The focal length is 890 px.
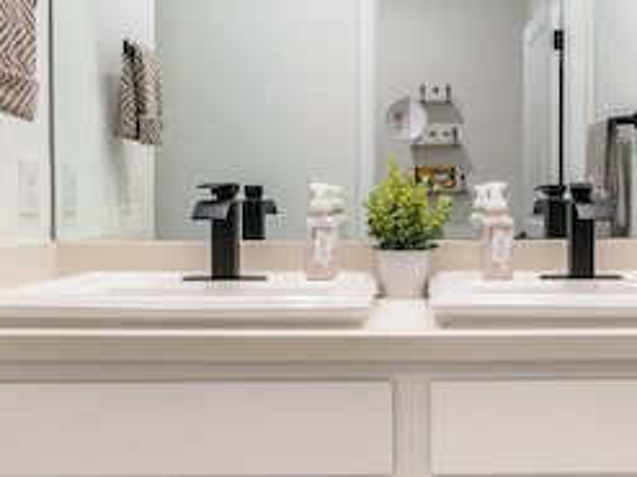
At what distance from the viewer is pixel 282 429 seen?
3.82 ft

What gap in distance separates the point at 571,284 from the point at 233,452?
638 mm

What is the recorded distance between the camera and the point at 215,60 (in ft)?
5.77

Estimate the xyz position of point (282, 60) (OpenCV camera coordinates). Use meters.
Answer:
(-0.07, -0.35, 1.75)

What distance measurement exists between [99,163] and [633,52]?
3.51ft

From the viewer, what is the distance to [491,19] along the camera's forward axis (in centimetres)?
168

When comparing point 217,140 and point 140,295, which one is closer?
point 140,295

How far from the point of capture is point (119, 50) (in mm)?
1779

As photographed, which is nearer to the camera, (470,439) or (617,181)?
(470,439)

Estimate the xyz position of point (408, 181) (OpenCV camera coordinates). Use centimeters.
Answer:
(18, -11, 169)

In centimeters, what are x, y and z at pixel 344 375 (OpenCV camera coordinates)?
(4, 18, 116)

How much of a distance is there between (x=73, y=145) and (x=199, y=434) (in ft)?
2.66

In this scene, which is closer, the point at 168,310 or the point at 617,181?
the point at 168,310

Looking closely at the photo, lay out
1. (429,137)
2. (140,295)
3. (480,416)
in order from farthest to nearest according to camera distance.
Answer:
(429,137), (140,295), (480,416)

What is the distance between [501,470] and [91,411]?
0.53m

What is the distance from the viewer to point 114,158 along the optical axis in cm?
179

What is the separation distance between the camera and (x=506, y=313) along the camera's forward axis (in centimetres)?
115

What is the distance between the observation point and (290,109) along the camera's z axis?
1.75 m

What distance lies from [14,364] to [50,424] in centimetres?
9

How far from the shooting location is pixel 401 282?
5.30 feet

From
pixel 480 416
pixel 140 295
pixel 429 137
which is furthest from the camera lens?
pixel 429 137

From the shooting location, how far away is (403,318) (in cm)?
132

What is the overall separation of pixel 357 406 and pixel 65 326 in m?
0.40
